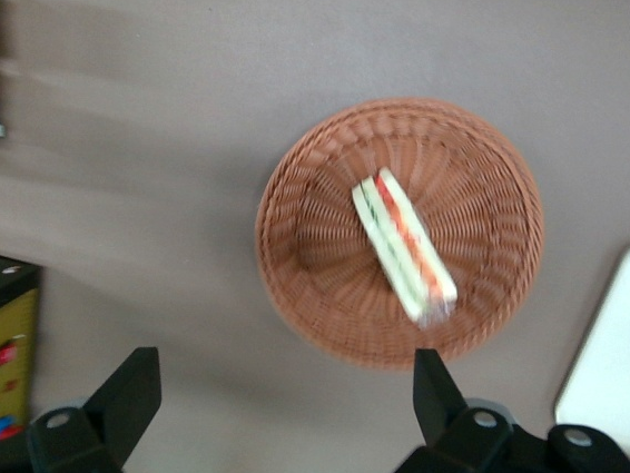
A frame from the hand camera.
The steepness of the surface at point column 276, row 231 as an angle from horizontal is 56°.
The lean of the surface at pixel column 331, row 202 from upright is 86°.
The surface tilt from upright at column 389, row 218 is 45°.
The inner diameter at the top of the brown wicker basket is 277 millimetres.
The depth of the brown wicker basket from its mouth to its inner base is 43 millimetres.
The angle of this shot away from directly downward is 17°.
